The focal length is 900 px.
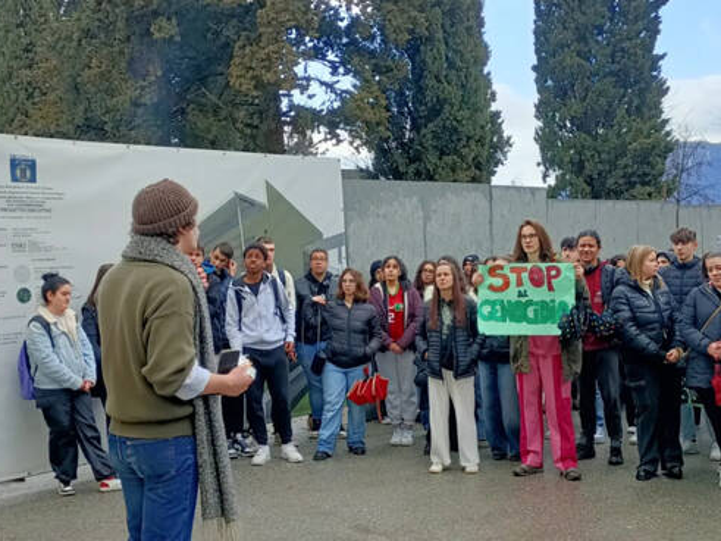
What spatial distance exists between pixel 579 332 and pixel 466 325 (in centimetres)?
113

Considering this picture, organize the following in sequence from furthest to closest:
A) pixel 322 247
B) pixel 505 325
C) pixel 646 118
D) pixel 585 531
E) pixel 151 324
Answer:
pixel 646 118, pixel 322 247, pixel 505 325, pixel 585 531, pixel 151 324

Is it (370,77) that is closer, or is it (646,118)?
(370,77)

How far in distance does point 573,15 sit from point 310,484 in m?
24.1

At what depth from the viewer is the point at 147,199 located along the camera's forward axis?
3801mm

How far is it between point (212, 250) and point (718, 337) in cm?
519

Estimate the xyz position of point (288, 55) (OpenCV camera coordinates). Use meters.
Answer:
(-1.65, -4.95, 20.78)

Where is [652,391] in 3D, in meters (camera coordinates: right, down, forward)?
(2.49, 1.03, 7.57)

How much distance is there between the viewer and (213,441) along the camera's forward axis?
3759 millimetres

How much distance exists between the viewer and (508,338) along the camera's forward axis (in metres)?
8.43

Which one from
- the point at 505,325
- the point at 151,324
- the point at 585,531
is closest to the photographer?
the point at 151,324

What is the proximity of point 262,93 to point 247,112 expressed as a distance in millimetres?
1121

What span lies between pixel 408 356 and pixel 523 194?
5.08 metres

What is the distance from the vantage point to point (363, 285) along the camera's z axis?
9.24m

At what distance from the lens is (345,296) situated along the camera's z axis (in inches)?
362

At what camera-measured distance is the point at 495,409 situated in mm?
8760

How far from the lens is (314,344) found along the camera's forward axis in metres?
9.87

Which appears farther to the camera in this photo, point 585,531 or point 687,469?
point 687,469

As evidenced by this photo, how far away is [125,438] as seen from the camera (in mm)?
3692

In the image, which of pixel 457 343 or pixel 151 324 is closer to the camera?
pixel 151 324

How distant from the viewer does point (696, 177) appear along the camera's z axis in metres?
40.2

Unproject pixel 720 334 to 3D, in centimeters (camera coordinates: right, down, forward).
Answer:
(287, 51, 708)

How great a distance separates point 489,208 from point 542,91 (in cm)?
1751
